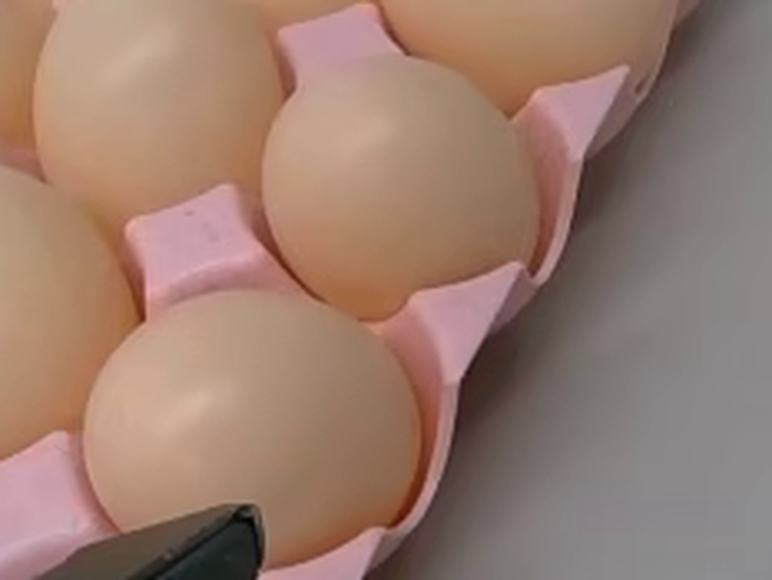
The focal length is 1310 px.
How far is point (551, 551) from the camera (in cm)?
19.0
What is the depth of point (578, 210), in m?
0.232
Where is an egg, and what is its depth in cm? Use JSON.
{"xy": [263, 399], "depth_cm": 15.5}
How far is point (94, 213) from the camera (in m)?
0.190
